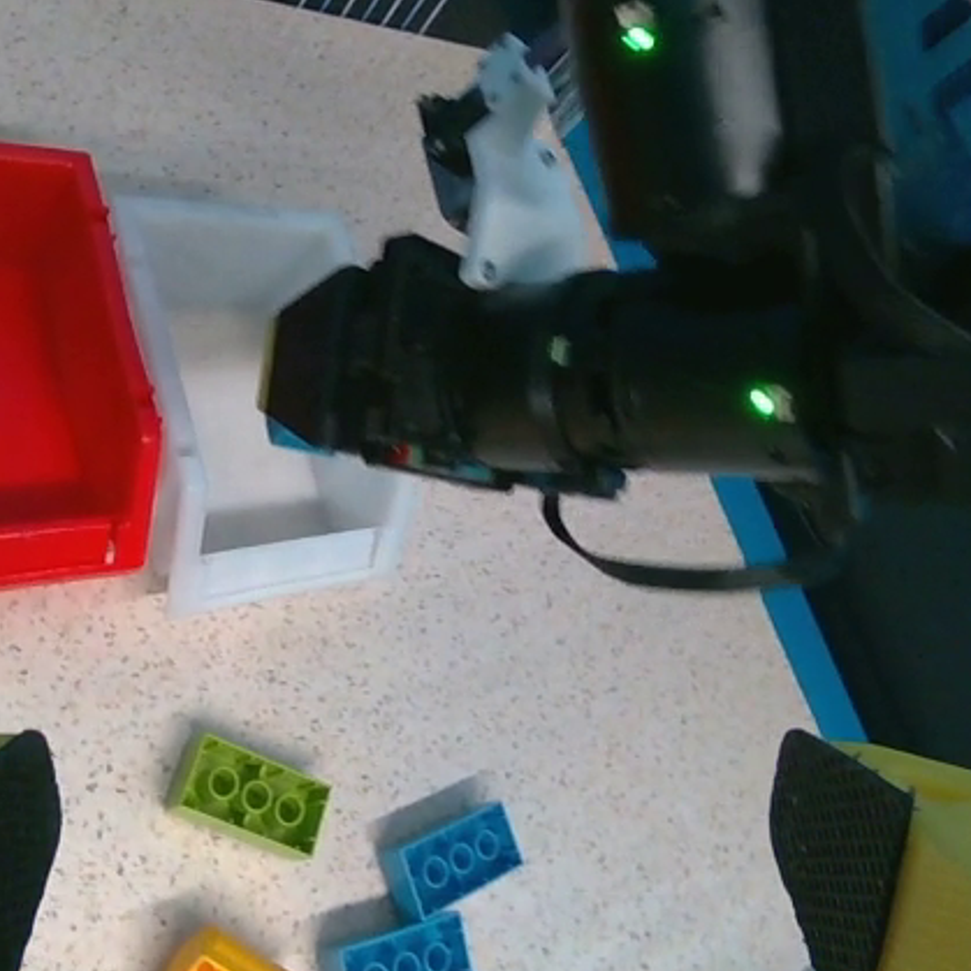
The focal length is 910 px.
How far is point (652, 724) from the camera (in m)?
0.546
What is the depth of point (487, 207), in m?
0.272
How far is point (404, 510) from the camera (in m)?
0.433
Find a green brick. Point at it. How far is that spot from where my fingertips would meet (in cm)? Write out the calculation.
Where the fingertips would meet: pixel (415, 784), depth ~ 9.3 cm
Green brick: pixel (246, 791), depth ~ 38.8 cm
Ahead = object depth - fingertip depth = 38.8 - 9.3 = 29.5 cm
Right of the fingertips ~ -6.9 cm
Down from the fingertips ~ 11.2 cm
Straight-line distance = sqrt(ahead**2 + right**2 + down**2) = sqrt(29.5**2 + (-6.9)**2 + 11.2**2) = 32.3 cm
